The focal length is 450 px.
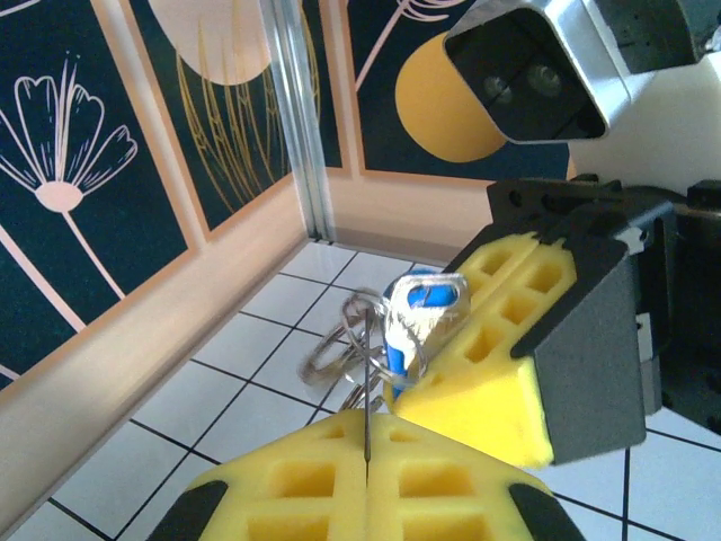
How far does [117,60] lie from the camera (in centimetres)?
45.8

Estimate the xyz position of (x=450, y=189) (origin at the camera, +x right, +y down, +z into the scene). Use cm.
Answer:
(14.3, -13.0, 69.6)

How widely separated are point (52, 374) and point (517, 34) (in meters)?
0.52

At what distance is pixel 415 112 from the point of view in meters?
0.65

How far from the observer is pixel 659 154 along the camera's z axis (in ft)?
0.42

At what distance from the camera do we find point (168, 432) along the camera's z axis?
491 millimetres

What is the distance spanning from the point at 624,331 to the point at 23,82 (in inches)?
19.27

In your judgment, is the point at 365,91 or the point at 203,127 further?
the point at 365,91

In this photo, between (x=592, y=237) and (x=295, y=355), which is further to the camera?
(x=295, y=355)

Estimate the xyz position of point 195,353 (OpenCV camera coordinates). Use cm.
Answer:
(-21.6, 10.6, 58.9)

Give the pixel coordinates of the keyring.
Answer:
(368, 361)

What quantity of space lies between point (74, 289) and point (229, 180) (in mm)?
255

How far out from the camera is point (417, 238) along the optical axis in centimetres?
77.4

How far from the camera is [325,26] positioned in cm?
63.6

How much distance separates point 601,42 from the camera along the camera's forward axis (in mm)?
101

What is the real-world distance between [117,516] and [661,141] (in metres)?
0.51

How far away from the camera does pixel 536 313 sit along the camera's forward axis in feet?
0.36

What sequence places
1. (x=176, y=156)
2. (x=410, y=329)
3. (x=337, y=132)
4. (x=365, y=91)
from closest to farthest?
(x=410, y=329), (x=176, y=156), (x=365, y=91), (x=337, y=132)

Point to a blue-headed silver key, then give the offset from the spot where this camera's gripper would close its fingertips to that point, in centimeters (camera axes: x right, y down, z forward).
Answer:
(427, 300), offset (1.7, -2.7, 2.4)
